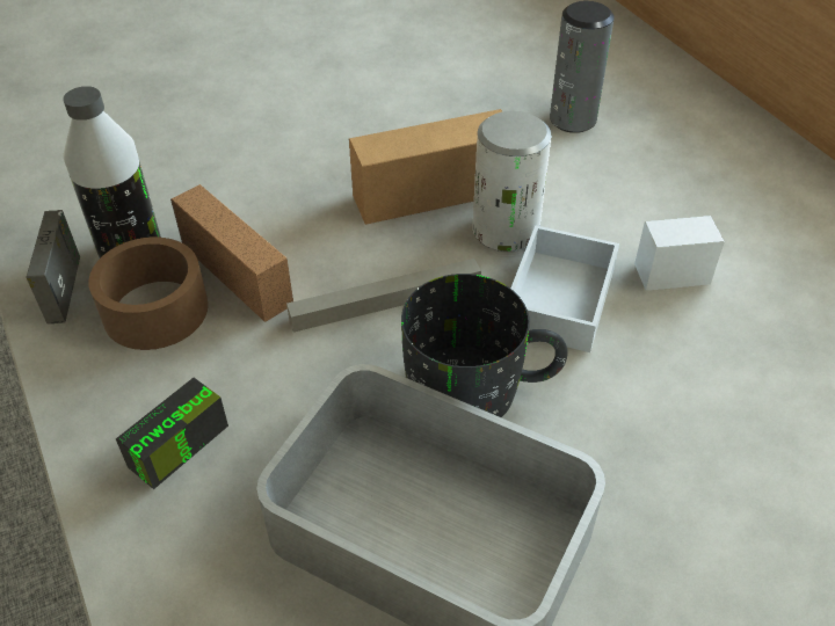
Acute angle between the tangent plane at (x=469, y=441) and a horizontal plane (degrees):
90 deg
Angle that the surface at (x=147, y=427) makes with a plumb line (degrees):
90 deg
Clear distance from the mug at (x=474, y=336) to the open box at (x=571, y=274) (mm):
27 millimetres
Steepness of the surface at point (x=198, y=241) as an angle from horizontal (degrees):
90 deg
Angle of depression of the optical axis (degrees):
47 deg
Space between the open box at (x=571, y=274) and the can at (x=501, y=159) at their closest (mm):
5 millimetres
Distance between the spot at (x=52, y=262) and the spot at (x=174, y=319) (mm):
122 millimetres
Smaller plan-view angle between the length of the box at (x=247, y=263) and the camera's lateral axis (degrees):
48 deg
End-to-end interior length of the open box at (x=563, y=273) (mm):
102 millimetres
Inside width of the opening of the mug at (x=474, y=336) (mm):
97 millimetres
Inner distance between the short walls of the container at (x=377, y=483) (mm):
203 millimetres
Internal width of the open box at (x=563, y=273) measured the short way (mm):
73 millimetres
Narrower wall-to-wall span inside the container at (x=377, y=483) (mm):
132 millimetres
